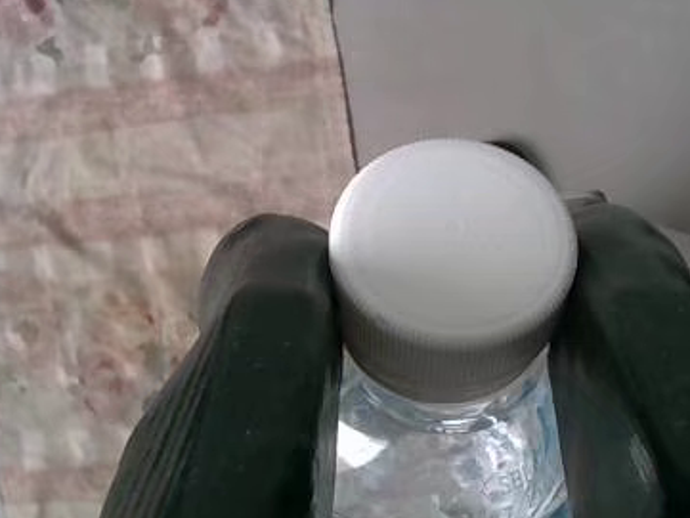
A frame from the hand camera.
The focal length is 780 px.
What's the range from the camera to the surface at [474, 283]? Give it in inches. From where the picture was taken, the surface at [474, 283] is about 3.2 in away.
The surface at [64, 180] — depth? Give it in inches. The surface at [64, 180] appears at a camera distance of 28.5 in.
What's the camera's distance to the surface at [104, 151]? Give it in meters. The distance from the camera to the surface at [104, 151] is 0.710 m.
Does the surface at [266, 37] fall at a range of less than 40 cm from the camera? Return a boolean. false
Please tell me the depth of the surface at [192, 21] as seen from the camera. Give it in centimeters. From the lens, the surface at [192, 21] is about 66.7 cm away.
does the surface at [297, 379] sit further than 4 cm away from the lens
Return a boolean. true
